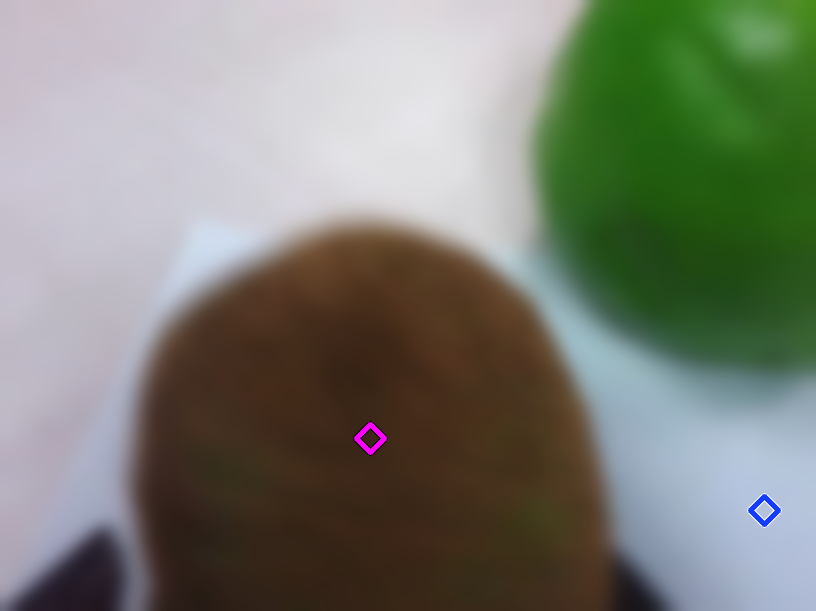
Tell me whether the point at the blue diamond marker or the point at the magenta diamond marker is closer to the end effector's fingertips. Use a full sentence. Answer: Considering the point at the blue diamond marker and the point at the magenta diamond marker, the one nearest the gripper tips turns out to be the point at the magenta diamond marker.
